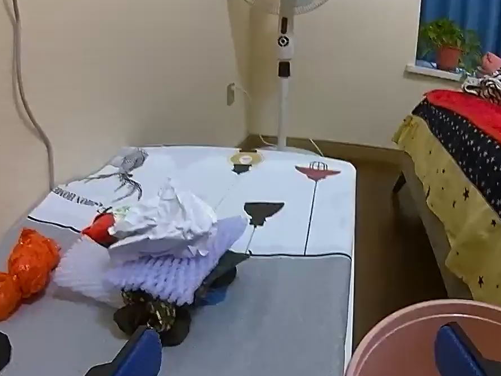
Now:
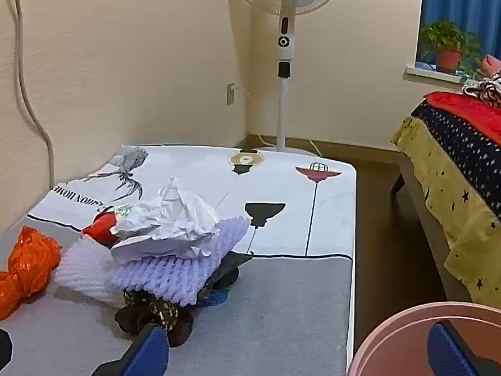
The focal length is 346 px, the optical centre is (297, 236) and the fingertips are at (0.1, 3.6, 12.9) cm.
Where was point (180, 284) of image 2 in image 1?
[176, 283]
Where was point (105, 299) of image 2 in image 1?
[103, 299]
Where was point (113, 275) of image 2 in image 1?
[111, 275]
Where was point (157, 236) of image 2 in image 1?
[154, 236]
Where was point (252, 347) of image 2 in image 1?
[249, 346]
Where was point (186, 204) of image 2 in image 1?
[183, 204]
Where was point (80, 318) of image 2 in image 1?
[78, 318]
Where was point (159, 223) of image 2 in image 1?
[156, 223]
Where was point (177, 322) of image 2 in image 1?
[175, 322]
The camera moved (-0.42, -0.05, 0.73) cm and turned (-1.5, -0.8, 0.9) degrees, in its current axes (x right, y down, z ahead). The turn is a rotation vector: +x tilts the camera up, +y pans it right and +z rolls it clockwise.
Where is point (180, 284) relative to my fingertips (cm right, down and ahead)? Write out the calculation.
Match in image 1: (176, 283)
Lens distortion: small
Without the rotation = (176, 283) rotated by (1.5, 0.8, -0.9) degrees = (182, 275)
Disparity in y = 275 − 284 = -9 px, too small to triangulate
Estimated depth ≈ 24.3 cm
Right of the camera ≈ -8.6 cm
Down from the camera ≈ 3.5 cm
From the fingertips = (right, down, depth) − fingertips = (-8.6, 3.5, 24.3) − (0.1, 3.6, 12.9) = (-8.7, -0.1, 11.4) cm
Is that point where the fingertips would close? no
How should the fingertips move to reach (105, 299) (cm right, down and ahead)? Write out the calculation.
Match in image 1: (103, 299)
Lens distortion: too large to triangulate
Estimated depth ≈ 29.3 cm
Right of the camera ≈ -18.5 cm
Down from the camera ≈ 6.1 cm
From the fingertips = (right, down, depth) − fingertips = (-18.5, 6.1, 29.3) − (0.1, 3.6, 12.9) = (-18.6, 2.5, 16.4) cm
Is that point where the fingertips would close? no
